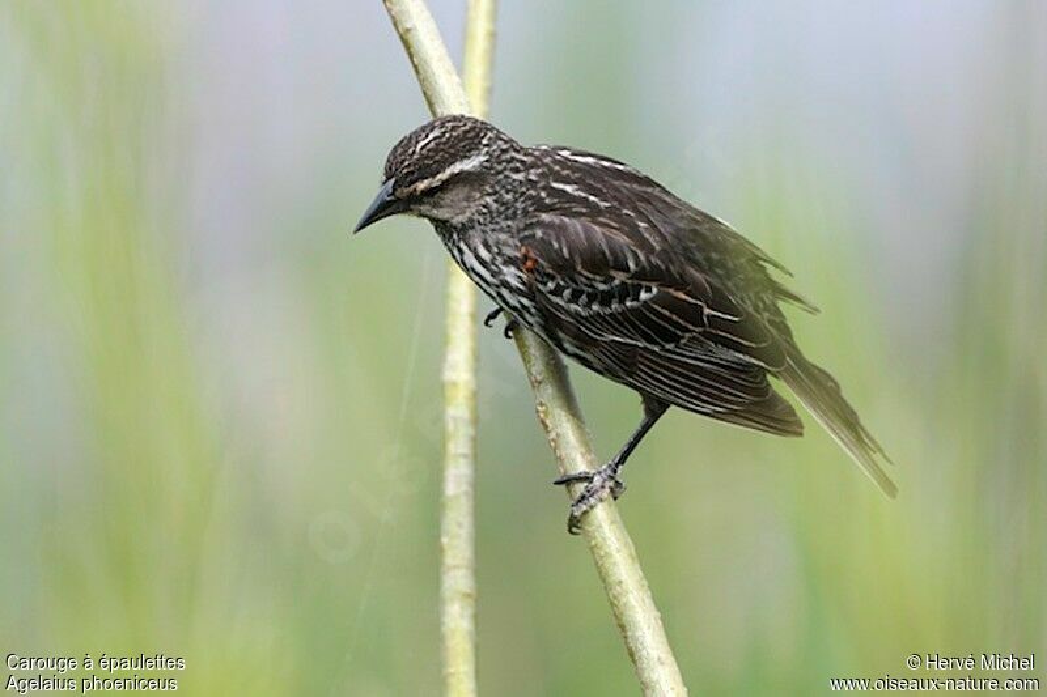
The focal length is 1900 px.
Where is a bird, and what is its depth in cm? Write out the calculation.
Location: (621, 284)
Edges: (401, 139), (895, 488)
Size in the image = sqrt((895 - 401)^2 + (488 - 139)^2) = 605 px
True size: about 17.0 cm
Distance from the camera = focal length * true size / size in the image = 1900 * 17.0 / 605 = 53.4 cm
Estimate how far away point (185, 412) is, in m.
0.33
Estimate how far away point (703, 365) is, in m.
0.54
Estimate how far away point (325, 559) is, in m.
0.40
